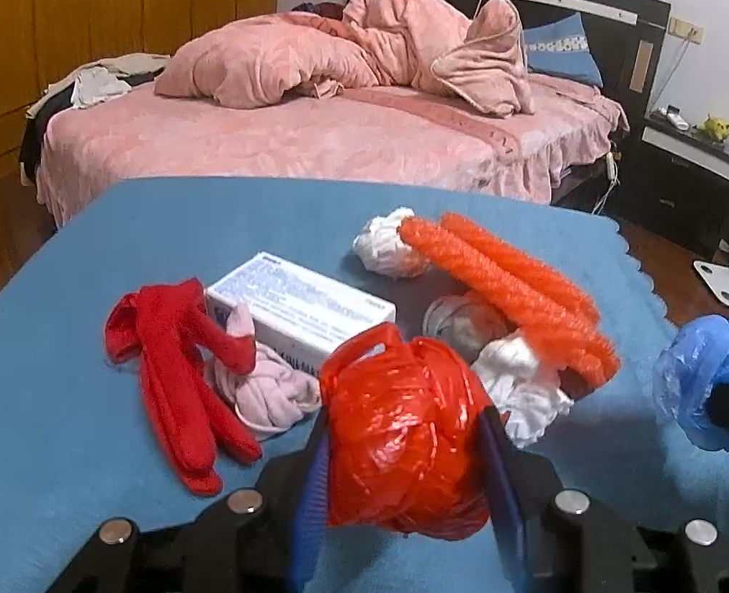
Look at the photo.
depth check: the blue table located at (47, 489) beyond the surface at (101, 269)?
nope

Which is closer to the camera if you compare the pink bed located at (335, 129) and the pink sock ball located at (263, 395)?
pink sock ball

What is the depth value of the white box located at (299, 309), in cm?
24.7

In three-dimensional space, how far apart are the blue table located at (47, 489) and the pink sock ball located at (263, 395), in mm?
135

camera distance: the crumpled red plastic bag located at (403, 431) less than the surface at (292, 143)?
yep

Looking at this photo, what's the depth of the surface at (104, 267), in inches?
13.1

